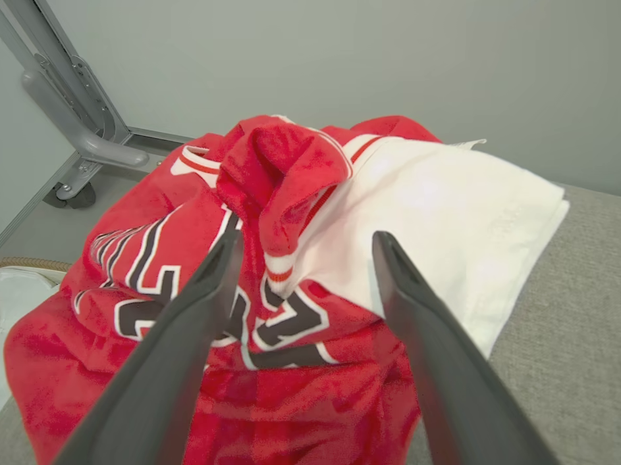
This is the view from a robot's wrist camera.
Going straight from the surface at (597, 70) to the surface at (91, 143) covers 78.9 cm.
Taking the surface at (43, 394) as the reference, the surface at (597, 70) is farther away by 22.1 cm.
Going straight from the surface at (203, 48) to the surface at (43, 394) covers 50.0 cm.
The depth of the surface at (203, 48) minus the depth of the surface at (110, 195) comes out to -13.1 cm.
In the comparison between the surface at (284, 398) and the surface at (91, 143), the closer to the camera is the surface at (284, 398).
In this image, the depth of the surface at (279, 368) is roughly 10.8 cm.
